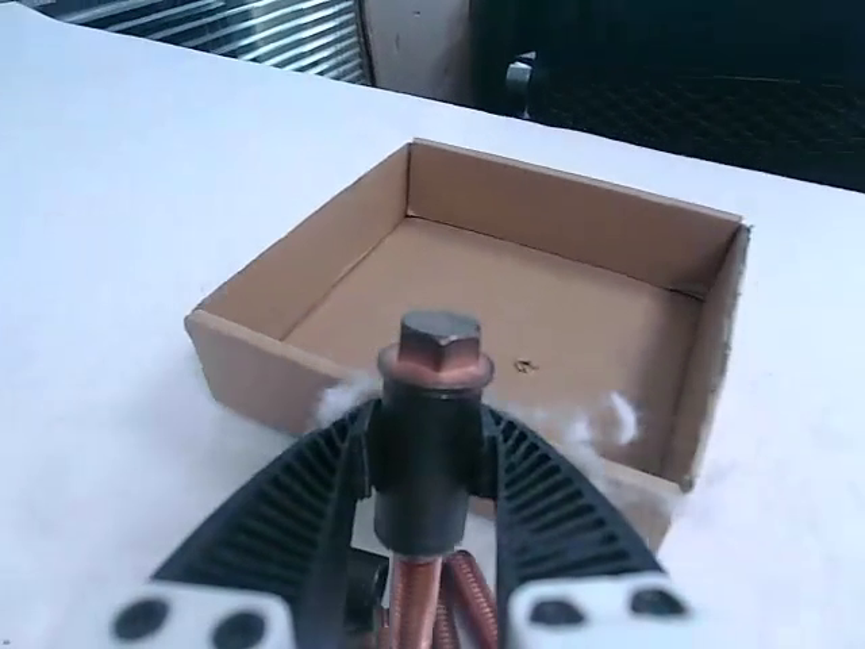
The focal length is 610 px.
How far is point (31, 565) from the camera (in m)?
0.176
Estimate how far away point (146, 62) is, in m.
0.486
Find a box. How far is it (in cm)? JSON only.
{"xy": [575, 227], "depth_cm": 27.5}
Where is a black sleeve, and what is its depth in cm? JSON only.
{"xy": [422, 467], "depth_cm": 11.8}
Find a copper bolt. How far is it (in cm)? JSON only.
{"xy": [435, 354], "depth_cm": 11.2}
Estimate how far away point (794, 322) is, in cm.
26.4
